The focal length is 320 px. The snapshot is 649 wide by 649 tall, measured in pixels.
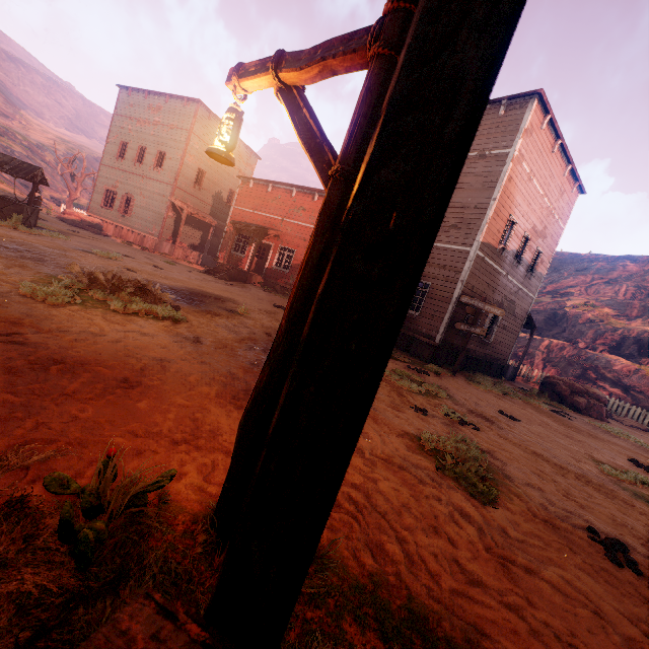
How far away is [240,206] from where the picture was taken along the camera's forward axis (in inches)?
915

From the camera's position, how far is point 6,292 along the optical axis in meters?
4.93

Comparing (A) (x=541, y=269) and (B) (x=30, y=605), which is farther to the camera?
(A) (x=541, y=269)

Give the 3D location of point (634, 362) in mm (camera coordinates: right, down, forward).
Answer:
(24121, 2961, 25266)

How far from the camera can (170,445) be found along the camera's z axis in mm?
2732

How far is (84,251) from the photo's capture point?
10906 millimetres

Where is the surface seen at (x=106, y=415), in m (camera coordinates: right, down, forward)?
(-1.90, 0.79, 2.84)

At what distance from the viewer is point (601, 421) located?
1507cm

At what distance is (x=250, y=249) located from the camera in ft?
73.3

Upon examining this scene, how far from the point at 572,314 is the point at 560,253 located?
29.8 metres

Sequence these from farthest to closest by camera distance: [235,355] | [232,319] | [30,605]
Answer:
[232,319] > [235,355] > [30,605]

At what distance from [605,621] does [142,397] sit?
4413mm

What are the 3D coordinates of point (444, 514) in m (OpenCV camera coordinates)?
(1.15, 1.82, 3.11)

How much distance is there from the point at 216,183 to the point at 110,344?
26486 millimetres

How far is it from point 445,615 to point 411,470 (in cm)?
181

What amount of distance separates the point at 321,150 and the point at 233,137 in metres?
0.93

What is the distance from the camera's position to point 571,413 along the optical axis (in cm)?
1414

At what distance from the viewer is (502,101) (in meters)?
13.1

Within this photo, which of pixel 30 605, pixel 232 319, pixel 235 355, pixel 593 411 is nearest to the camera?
pixel 30 605

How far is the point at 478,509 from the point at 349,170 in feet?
12.0

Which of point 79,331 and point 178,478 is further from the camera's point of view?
point 79,331

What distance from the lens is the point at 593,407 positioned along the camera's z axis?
15453mm
